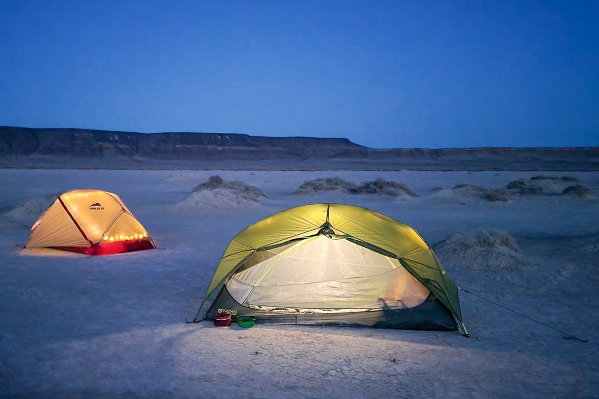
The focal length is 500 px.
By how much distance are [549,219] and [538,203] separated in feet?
20.3

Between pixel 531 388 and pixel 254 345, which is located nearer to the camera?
pixel 531 388

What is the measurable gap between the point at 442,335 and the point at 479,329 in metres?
0.61

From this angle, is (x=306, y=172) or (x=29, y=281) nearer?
(x=29, y=281)

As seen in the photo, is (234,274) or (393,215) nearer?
(234,274)

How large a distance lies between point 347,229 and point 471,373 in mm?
2536

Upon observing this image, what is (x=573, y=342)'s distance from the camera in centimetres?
601

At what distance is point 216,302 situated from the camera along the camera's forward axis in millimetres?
6898

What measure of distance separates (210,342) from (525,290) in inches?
216

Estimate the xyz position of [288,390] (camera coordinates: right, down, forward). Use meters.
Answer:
(-0.11, 1.76, 4.60)

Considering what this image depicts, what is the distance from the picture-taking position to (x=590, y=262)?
980 cm

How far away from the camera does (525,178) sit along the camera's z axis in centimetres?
4838

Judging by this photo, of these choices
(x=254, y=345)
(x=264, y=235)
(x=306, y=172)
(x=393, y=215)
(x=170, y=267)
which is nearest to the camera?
(x=254, y=345)

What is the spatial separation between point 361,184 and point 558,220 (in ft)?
58.5

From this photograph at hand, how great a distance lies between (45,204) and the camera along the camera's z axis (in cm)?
1702

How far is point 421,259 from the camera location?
6.73m

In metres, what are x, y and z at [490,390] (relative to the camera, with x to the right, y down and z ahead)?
(1.79, 1.79, 4.68)

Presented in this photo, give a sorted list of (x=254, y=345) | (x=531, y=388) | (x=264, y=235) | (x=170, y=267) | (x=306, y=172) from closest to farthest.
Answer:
(x=531, y=388), (x=254, y=345), (x=264, y=235), (x=170, y=267), (x=306, y=172)

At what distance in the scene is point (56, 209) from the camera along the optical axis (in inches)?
433

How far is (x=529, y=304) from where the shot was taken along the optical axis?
7.55m

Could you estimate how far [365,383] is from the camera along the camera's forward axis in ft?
15.7

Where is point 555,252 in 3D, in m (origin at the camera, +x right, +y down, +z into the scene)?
(5.65, 1.18, 11.02)

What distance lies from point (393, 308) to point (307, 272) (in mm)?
1696
